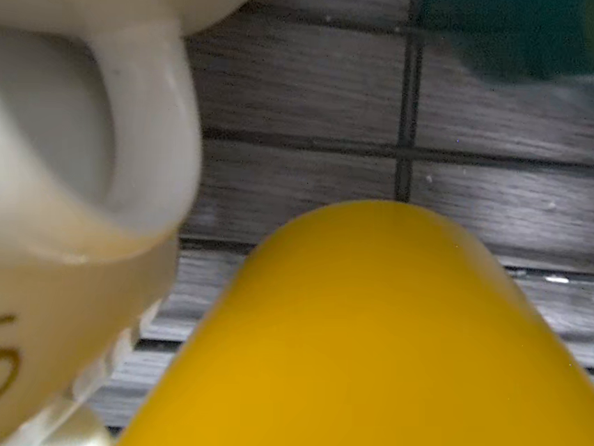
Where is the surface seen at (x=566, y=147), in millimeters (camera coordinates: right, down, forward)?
(74, -20, 117)

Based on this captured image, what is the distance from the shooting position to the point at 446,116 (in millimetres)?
118

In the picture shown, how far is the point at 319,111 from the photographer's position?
4.80 inches

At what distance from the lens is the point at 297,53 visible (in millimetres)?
119

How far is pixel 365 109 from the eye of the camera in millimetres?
120

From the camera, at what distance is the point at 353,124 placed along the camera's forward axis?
0.121 metres

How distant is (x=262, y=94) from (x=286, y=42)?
14 millimetres

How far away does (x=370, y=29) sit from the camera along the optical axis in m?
0.116

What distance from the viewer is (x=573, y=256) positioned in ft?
0.405

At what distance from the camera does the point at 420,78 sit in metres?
0.116

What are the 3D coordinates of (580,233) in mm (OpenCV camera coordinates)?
(82, 3, 122)

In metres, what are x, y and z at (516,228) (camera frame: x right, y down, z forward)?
(0.063, 0.001, 0.124)

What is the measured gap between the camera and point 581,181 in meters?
0.118
